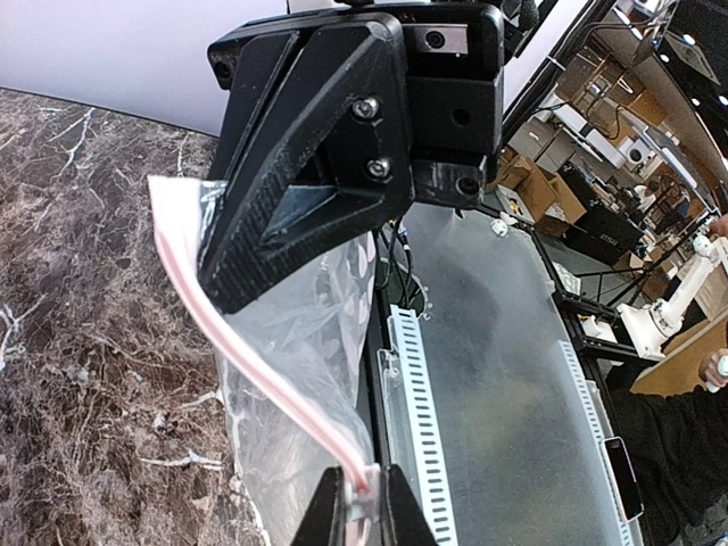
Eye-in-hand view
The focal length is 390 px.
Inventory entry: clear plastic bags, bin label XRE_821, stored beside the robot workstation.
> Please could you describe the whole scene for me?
A black gripper and another black mechanical part are near a clear plastic bag with a pinkish strip along its edge, over a brown marbled surface. To the right is a grey tabletop with slotted white strips, and beyond it a white robot arm and someone in dark clothing. The background is a cluttered workshop-like room with cardboard boxes and equipment.
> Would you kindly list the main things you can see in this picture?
I can see black gripper parts, a clear plastic bag with a pinkish strip, a dark marbled surface, a white robot arm, cardboard boxes and a phone-like device.
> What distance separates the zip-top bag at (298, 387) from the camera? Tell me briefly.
Estimated at 9.0cm.
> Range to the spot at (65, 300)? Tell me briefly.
Looks like 30.9cm.
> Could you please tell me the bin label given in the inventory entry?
The bin label given is XRE_821.
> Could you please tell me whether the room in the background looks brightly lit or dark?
The room looks lit, with bright ceiling lights visible in the upper right.
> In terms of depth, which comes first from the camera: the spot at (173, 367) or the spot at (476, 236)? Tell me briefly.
the spot at (173, 367)
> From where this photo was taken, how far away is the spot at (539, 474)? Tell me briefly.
Around 43.2cm.
